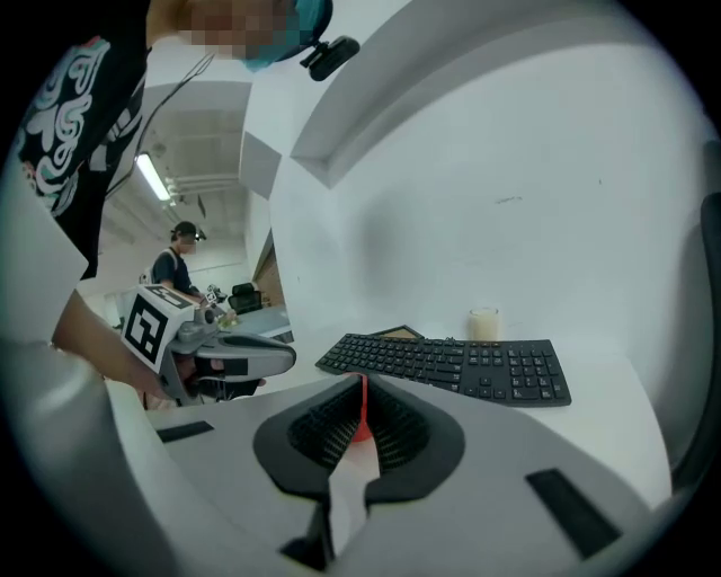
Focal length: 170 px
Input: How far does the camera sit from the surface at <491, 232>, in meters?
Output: I'd estimate 0.279 meters.
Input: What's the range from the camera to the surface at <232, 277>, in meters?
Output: It's roughly 4.195 meters from the lens.
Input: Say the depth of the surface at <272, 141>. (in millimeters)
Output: Maybe 537 millimeters.
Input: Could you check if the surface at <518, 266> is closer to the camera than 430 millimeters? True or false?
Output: true
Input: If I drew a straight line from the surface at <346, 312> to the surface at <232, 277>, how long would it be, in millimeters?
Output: Just about 5078 millimeters.
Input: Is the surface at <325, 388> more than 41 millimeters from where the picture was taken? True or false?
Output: true
